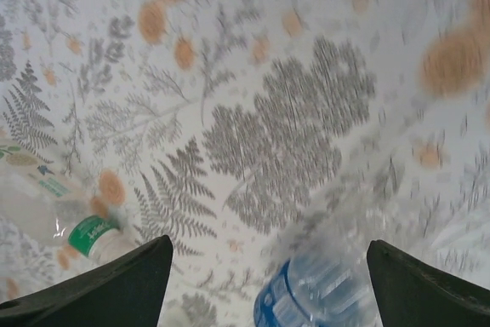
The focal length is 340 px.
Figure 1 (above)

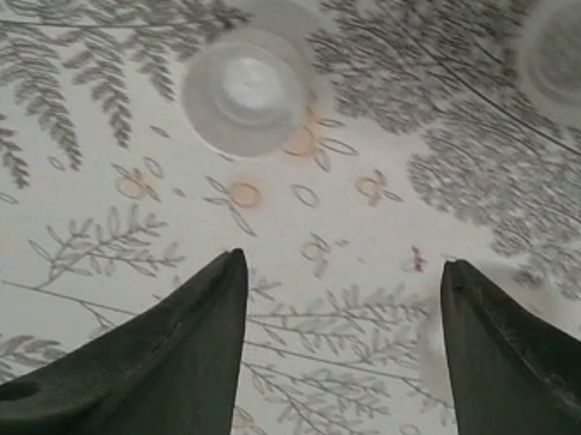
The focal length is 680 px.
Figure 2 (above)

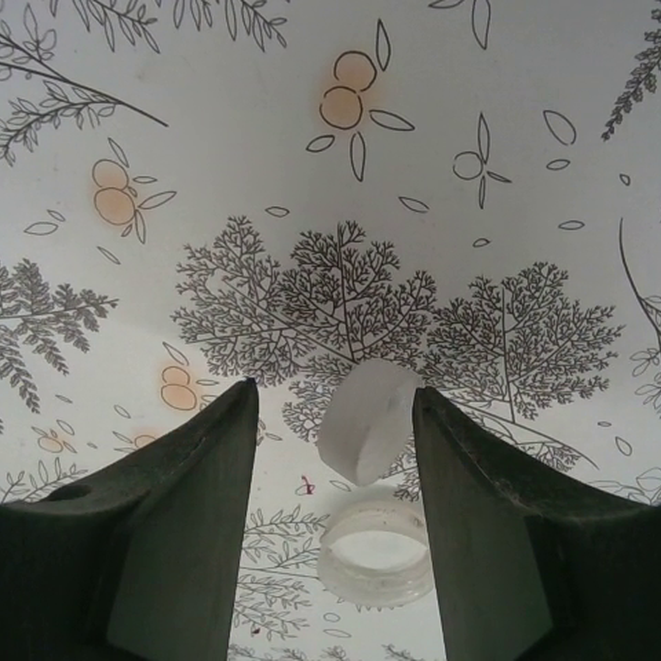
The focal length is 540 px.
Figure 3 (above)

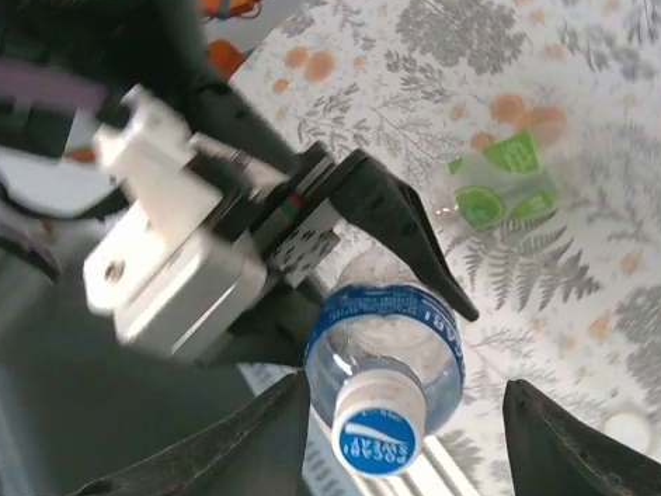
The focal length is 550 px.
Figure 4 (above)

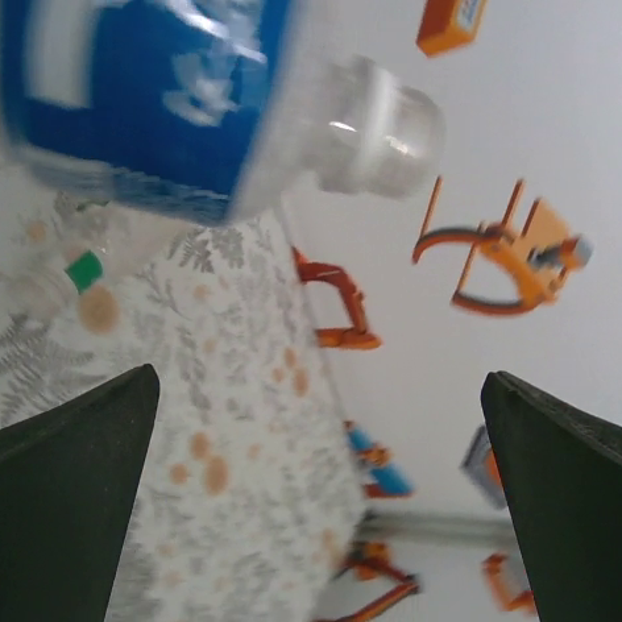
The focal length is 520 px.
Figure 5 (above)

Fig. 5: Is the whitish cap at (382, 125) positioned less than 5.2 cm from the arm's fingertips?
No.
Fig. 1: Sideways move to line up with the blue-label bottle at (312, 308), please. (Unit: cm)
Right: 2.7 cm.
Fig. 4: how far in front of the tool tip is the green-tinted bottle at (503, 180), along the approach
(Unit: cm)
About 29.2 cm.
